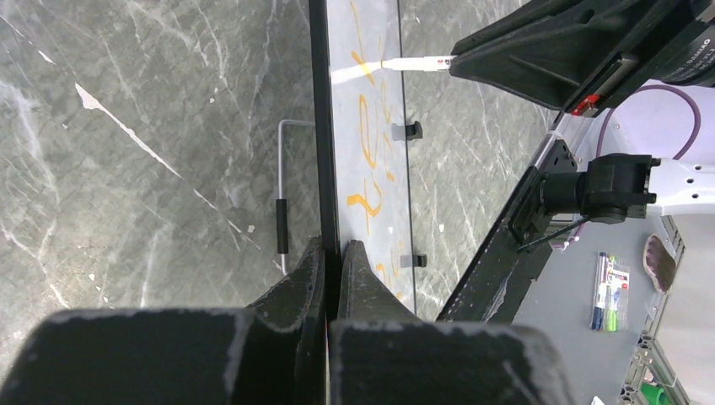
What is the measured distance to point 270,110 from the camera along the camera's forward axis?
0.35 metres

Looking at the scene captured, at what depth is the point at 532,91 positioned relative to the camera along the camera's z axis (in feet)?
0.80

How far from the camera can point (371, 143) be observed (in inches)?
7.59

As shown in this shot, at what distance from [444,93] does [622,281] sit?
0.55 meters

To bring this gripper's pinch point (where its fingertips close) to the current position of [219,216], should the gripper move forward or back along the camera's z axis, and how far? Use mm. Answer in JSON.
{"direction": "forward", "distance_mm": 178}

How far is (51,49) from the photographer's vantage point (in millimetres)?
267

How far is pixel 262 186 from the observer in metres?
0.35

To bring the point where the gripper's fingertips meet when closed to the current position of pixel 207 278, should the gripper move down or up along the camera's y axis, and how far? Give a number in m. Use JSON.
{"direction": "down", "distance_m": 0.048}

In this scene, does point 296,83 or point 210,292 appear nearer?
point 210,292

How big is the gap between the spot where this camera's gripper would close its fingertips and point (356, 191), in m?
0.02

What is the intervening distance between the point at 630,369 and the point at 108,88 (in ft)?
3.23

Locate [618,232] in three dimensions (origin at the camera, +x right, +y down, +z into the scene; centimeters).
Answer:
(51.9, 5.5, 71.4)

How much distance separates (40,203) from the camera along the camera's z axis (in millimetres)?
263

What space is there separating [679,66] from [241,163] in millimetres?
323

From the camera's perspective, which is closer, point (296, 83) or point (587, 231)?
point (296, 83)

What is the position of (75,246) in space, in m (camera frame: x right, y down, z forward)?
(-0.213, 0.032, 0.273)

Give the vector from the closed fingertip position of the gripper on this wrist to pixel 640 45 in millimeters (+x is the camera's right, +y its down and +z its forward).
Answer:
(161, -104, 47)

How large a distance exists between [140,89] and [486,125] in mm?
426

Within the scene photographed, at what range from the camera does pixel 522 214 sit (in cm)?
54.1

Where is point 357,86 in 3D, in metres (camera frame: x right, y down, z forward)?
(0.001, -0.056, 0.173)

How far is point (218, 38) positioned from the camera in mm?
329

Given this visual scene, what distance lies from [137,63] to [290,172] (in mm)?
157

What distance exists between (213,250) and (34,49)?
19.7 cm

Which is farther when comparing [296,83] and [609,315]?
[609,315]

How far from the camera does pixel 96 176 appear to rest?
0.919ft

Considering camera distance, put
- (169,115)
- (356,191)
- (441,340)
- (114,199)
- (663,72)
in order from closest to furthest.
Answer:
1. (441,340)
2. (356,191)
3. (663,72)
4. (114,199)
5. (169,115)

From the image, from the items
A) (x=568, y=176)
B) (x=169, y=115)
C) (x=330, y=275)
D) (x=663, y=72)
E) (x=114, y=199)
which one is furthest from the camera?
(x=568, y=176)
